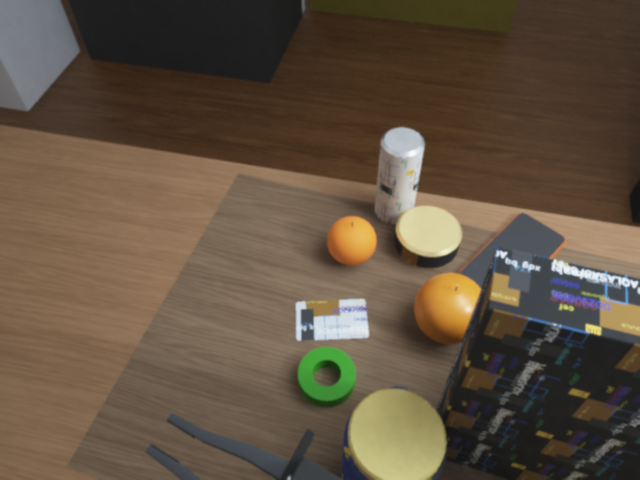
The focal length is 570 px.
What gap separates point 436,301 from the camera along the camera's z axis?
62.3 centimetres

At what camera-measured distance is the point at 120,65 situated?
7.528ft

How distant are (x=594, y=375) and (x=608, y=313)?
52 mm

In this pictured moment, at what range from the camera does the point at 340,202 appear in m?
0.811

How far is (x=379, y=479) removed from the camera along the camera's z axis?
1.478 feet

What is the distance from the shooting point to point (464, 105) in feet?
6.897

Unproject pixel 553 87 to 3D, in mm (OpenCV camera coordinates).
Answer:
(890, -581, 2160)

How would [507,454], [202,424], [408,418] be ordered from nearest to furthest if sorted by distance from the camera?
[408,418], [507,454], [202,424]

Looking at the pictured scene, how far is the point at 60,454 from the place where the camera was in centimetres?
59.6

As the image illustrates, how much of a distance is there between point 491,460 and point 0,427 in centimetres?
51.7

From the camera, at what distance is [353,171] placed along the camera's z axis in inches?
74.69

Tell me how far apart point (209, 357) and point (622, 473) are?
431 mm

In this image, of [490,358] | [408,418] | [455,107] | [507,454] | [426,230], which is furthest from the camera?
[455,107]

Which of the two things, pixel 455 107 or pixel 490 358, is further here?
pixel 455 107

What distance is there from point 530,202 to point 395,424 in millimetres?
1479

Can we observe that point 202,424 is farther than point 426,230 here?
No

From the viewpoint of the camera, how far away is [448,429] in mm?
523

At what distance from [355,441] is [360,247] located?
28.2 cm

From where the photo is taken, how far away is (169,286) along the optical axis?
72.6cm

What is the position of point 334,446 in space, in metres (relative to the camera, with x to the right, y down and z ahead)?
(0.015, 0.217, 0.596)

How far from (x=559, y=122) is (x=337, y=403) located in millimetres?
1752

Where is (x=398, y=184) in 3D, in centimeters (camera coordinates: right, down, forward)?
(9.9, -7.0, 71.6)

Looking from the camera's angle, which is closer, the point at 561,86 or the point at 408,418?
the point at 408,418
